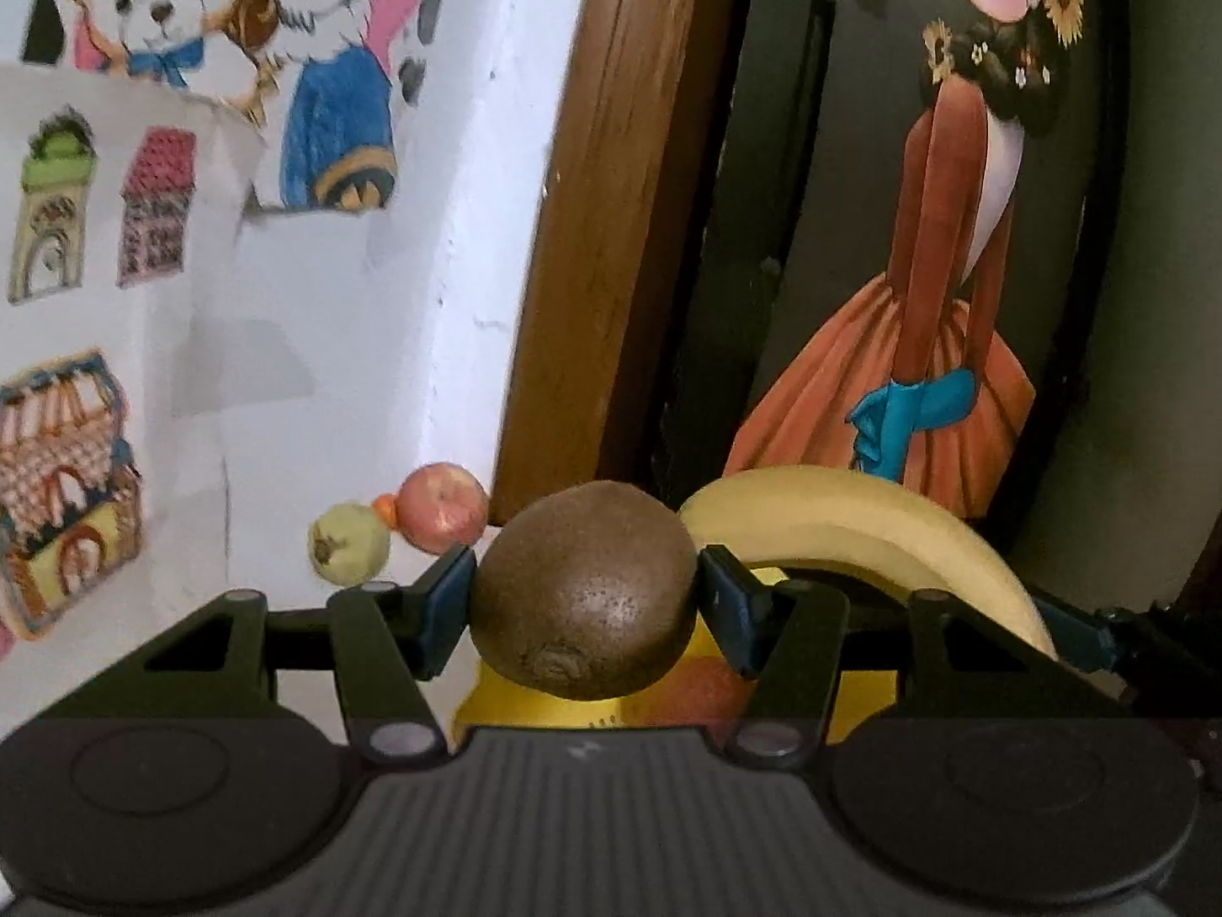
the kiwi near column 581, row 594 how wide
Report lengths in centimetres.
roughly 4.9 cm

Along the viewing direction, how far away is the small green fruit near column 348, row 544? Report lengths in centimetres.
roughly 36.3 cm

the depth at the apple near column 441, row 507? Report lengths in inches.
roughly 16.5 in

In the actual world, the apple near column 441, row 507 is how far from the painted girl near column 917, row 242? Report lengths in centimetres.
roughly 64.4 cm

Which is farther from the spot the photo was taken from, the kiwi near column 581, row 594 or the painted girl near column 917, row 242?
the painted girl

